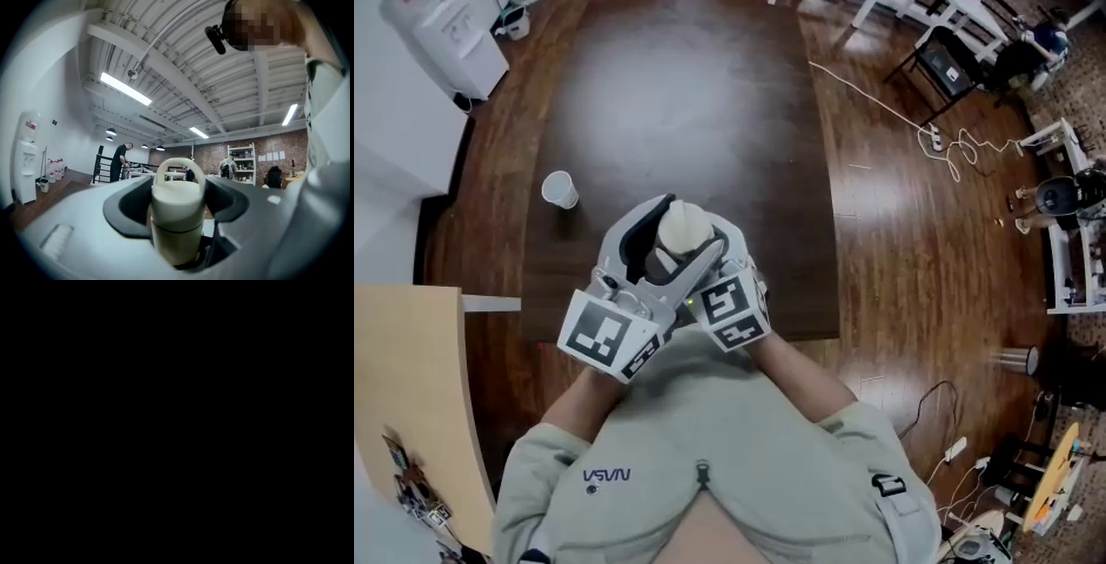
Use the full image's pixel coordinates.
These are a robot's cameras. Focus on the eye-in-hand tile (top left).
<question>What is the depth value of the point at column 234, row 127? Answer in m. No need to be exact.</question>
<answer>3.33 metres.</answer>
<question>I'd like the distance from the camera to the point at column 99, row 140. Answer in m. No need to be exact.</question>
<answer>4.39 metres.</answer>
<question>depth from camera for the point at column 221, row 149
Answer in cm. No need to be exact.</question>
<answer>375 centimetres.</answer>
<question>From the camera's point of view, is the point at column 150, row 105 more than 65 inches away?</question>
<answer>Yes.</answer>
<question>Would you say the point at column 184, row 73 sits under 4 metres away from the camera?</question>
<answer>Yes.</answer>
